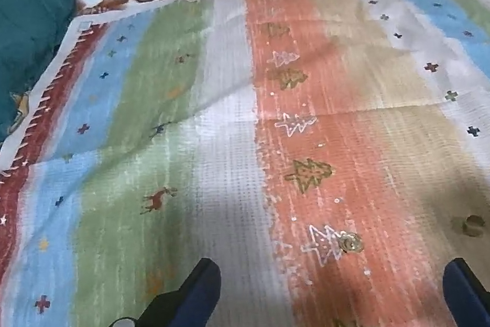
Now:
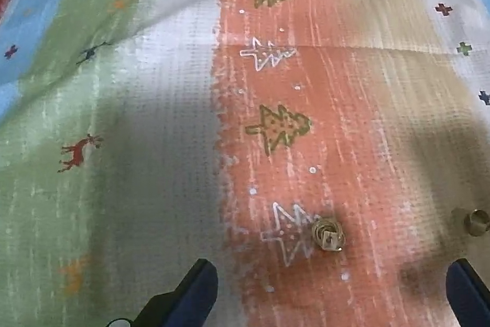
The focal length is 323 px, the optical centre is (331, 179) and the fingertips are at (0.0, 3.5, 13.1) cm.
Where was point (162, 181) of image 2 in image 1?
[225, 216]
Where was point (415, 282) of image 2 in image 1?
[424, 274]
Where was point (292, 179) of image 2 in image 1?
[322, 207]
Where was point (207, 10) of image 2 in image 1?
[246, 95]
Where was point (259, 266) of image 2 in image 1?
[301, 268]
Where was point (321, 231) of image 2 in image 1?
[346, 241]
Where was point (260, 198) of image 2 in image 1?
[299, 223]
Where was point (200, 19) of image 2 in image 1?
[241, 102]
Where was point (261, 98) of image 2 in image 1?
[294, 155]
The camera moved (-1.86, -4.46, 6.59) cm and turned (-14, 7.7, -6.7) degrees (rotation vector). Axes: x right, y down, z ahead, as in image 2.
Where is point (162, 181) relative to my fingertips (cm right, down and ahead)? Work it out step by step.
In image 1: (225, 216)
Lens distortion: significant, but it mostly cancels in the depth
With the camera's turn undone = (225, 216) rotated by (14, -7.7, 6.7) degrees = (174, 120)
Shift in y = 120 - 181 = -61 px
Pixels from centre = 120 - 179 = -59 px
Depth = (focal length * move down - pixels from centre * move ahead) / shift = (323 * (-4.46) - (-59) * 6.59) / (-61) = (-1440.58 - (-388.81)) / (-61) = -1051.77 / (-61) = 17.2 cm
Right of the camera ~ -10.0 cm
Down from the camera ~ 0.1 cm
Offset = (right, down, depth) - fingertips = (-10.0, 0.1, 17.2) - (0.0, 3.5, 13.1) = (-10.0, -3.4, 4.1) cm
Between the fingers? no
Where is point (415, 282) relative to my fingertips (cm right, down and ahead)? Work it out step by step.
In image 1: (424, 274)
Lens distortion: small
With the camera's turn undone = (424, 274) rotated by (14, -7.7, 6.7) degrees = (369, 198)
Shift in y = 198 - 282 = -84 px
Pixels from centre = 198 - 179 = 19 px
Depth = (focal length * move down - pixels from centre * move ahead) / shift = (323 * (-4.46) - 19 * 6.59) / (-84) = (-1440.58 - 125.21) / (-84) = -1565.79 / (-84) = 18.6 cm
Right of the camera ~ 5.1 cm
Down from the camera ~ 6.3 cm
Offset = (right, down, depth) - fingertips = (5.1, 6.3, 18.6) - (0.0, 3.5, 13.1) = (5.1, 2.8, 5.5) cm
Between the fingers? no
